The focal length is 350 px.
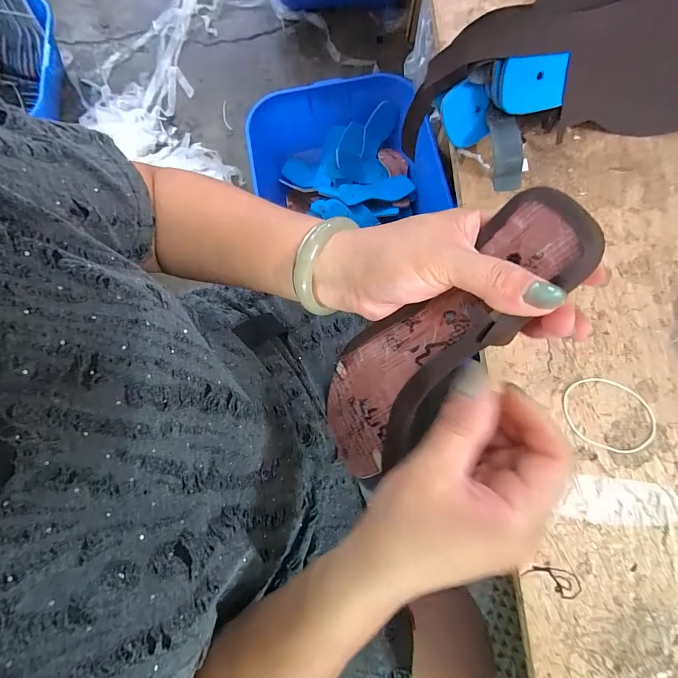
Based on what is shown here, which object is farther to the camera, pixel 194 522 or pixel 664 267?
pixel 664 267

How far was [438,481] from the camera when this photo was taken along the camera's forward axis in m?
0.17

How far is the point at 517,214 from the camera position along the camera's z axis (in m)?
0.18

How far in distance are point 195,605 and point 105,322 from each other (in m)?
0.15

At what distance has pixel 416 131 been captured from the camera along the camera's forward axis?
0.41 meters

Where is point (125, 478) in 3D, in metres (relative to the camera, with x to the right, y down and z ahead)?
(-0.115, 0.075, 0.191)

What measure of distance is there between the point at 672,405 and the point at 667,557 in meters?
0.13

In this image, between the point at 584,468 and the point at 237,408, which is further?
the point at 584,468

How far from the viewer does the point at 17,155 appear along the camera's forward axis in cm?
18.8

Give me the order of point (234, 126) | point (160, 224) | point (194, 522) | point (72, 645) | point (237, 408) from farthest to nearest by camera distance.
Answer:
point (234, 126) > point (160, 224) > point (237, 408) > point (194, 522) > point (72, 645)

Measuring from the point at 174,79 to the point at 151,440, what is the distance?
149.4cm

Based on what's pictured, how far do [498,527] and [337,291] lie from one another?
0.516 feet

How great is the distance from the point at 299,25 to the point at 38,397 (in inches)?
64.01

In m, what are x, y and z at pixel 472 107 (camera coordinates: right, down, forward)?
(0.133, -0.231, 0.354)

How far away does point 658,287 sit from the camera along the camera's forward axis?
13.44 inches

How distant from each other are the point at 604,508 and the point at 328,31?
1.57m

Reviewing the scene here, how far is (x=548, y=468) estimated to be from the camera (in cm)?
16.5

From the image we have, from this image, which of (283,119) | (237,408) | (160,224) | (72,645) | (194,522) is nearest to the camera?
(72,645)

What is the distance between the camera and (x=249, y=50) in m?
1.29

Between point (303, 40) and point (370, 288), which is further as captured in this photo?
point (303, 40)

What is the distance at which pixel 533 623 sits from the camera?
28.3cm

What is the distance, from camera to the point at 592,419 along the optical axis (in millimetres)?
316

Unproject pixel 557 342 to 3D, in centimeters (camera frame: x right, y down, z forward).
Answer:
(20.5, 0.3, 33.2)
